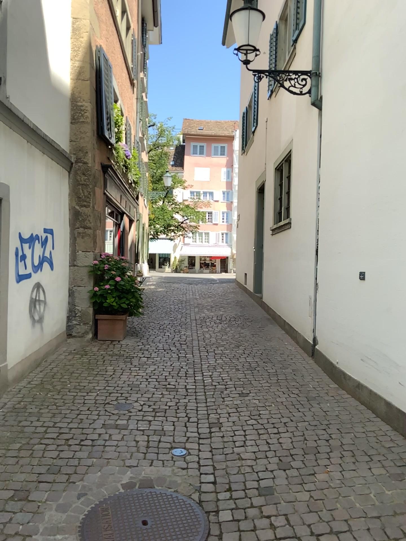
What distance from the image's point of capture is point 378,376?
12.8 feet

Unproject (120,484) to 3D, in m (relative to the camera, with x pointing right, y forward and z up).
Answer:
(-0.54, 2.94, -1.40)

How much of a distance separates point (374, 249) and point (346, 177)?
102 cm

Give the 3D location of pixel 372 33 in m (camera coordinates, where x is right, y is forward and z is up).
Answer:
(1.56, 4.18, 2.18)

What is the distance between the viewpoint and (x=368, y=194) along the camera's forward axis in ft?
13.8

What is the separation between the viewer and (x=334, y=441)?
346 centimetres

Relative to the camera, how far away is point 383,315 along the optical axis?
3.87 metres

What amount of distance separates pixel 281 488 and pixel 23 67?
4.74 meters

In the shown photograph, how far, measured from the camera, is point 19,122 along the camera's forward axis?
15.0 feet

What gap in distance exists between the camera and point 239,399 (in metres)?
4.41

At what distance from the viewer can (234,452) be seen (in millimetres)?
3367

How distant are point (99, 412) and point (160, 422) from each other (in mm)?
587

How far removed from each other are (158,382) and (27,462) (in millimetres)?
1931

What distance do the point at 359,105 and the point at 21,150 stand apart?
350cm

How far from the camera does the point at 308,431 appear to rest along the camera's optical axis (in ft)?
12.0

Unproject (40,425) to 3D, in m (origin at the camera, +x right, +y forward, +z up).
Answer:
(-1.35, 3.71, -1.29)

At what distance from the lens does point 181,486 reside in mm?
2939

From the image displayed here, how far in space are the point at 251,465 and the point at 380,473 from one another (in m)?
0.86
